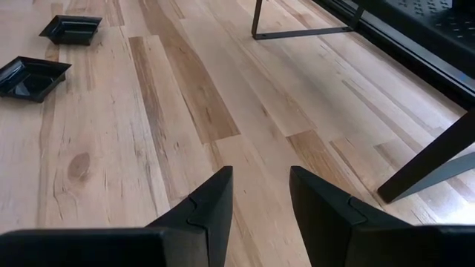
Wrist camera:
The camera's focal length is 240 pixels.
Operator: how much distance between gripper fingers and the small square plate @ <32, 76>
(in inches)
Robot: 12.3 inches.
